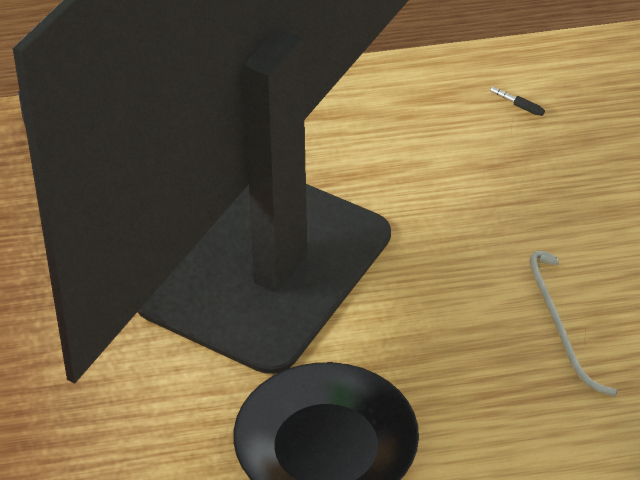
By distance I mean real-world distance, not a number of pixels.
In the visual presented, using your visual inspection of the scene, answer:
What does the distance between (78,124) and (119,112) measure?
55mm

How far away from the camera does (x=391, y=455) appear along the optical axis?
169.2 cm

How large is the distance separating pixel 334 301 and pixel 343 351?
0.053 m

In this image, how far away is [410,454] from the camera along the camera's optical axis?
1.683 metres

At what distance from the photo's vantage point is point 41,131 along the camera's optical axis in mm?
1390

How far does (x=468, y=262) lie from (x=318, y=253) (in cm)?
14.2

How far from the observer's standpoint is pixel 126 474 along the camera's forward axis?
1.694 metres

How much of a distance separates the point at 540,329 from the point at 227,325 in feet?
0.938

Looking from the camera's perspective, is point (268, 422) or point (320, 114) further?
point (320, 114)

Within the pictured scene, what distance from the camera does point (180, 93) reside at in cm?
155.7

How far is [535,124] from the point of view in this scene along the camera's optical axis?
1987mm

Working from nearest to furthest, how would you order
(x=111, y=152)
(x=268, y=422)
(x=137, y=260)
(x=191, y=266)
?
(x=111, y=152) < (x=137, y=260) < (x=268, y=422) < (x=191, y=266)

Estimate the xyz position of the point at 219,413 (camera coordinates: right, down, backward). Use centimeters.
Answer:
(-8.9, 15.3, -173.9)

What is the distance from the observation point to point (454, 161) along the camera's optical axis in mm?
1952

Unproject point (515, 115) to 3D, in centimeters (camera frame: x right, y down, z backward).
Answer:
(19.8, -12.6, -199.6)

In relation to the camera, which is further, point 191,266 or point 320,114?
point 320,114

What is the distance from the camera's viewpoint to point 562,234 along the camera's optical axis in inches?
74.12

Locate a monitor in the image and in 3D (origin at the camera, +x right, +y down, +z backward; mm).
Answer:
(176, 157), at (-116, -67, -1594)
